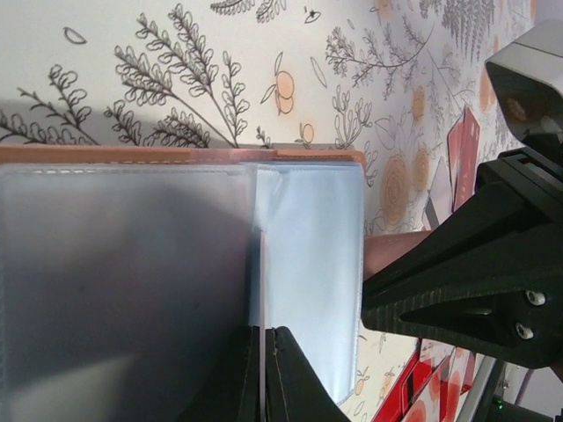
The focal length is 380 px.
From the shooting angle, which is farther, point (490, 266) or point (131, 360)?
point (490, 266)

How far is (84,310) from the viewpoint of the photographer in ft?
0.251

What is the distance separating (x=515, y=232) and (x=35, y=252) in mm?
159

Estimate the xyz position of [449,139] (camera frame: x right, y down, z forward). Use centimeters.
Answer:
(12.0, -5.1, 28.0)

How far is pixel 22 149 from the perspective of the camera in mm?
66

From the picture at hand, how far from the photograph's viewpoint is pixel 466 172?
0.319m

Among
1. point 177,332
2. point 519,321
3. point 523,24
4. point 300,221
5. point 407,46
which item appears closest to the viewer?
point 177,332

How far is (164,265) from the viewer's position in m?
0.090

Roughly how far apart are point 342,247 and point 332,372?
0.166 ft

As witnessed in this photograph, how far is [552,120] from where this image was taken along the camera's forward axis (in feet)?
0.422

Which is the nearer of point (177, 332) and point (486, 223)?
point (177, 332)

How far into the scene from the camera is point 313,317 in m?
0.144

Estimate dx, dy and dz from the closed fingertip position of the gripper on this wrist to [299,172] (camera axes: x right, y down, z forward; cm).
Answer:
(1.0, -4.7, 3.3)

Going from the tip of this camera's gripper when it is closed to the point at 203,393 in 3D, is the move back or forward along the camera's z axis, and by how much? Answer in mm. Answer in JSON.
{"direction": "back", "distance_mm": 34}

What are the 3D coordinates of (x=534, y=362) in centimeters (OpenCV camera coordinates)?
(10.6, 6.4, 16.5)

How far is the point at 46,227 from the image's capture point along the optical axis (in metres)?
0.069

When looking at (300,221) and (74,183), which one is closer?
(74,183)

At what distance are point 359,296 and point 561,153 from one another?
8.9 cm

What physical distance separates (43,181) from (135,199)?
19mm

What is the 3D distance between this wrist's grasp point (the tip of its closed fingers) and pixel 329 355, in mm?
66

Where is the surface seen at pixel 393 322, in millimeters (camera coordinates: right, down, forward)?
(48, 48, 166)

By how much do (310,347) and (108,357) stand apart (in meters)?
0.080

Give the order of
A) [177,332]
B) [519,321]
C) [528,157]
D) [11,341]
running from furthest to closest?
[528,157], [519,321], [177,332], [11,341]

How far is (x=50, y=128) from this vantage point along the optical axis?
69 millimetres

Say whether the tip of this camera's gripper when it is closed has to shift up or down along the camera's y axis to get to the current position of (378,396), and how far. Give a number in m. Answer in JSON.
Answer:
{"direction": "down", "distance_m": 0.071}

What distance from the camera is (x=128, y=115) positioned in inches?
3.24

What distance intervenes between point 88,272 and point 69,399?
2.7 cm
